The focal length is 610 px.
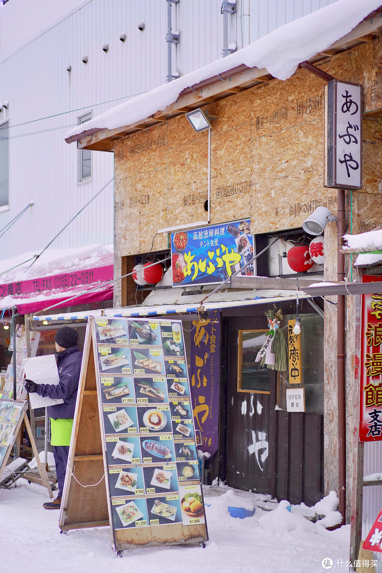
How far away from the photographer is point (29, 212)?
16.0 meters

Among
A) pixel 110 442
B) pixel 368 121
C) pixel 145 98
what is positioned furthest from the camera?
pixel 145 98

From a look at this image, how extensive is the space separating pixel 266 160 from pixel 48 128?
900cm

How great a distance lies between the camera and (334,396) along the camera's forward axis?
6859 mm

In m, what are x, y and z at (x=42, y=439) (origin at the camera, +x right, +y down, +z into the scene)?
(-2.82, 2.90, 11.63)

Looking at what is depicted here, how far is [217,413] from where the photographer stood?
881 cm

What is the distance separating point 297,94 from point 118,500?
5.12 metres

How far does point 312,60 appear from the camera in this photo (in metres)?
7.26

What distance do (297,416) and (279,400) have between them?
431 millimetres

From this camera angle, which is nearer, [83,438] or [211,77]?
[83,438]

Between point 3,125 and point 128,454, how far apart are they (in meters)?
14.1

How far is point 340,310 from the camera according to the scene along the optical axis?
6.79 meters

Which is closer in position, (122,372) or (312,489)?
(122,372)

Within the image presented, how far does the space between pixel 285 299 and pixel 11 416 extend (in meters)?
4.37

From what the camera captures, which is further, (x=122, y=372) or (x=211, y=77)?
(x=211, y=77)

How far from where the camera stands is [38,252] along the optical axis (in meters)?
15.4

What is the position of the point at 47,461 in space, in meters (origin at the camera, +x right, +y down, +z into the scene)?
(-2.28, 2.78, 9.74)

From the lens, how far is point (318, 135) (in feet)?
23.7

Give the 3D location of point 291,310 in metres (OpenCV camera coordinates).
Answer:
(1.31, 0.32, 7.94)

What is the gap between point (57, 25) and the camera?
14945 millimetres

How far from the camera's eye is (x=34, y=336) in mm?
9312

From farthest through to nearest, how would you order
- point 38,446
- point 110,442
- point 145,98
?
1. point 38,446
2. point 145,98
3. point 110,442

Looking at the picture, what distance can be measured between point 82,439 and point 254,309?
3.23 m
